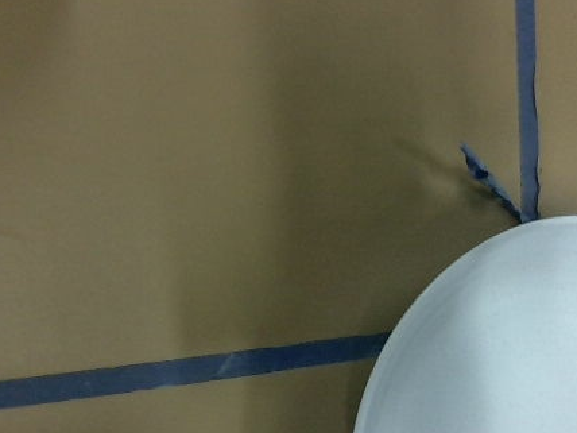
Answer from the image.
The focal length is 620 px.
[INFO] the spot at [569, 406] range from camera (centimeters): 28.6
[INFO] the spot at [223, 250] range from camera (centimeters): 25.6
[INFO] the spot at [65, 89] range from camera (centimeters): 24.4
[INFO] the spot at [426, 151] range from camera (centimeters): 27.3
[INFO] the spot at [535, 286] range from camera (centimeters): 27.8
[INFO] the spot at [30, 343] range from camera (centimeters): 24.3
